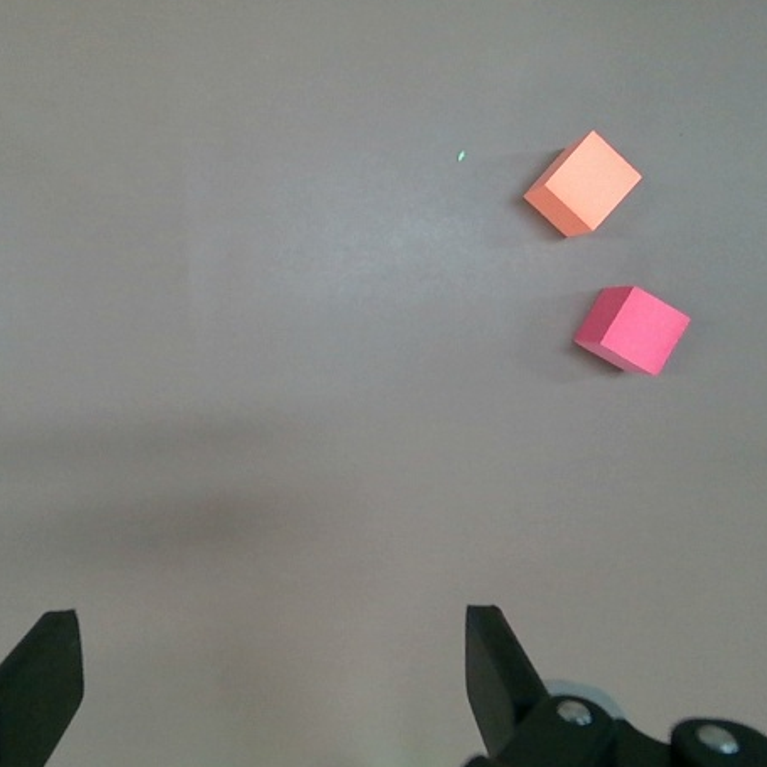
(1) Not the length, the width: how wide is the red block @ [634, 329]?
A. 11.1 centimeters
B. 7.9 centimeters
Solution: B
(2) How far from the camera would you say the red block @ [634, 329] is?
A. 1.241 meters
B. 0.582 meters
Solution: B
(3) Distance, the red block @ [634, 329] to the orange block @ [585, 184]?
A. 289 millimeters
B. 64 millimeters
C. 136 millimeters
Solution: C
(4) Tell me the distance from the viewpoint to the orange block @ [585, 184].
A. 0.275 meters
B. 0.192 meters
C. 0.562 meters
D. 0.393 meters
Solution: C
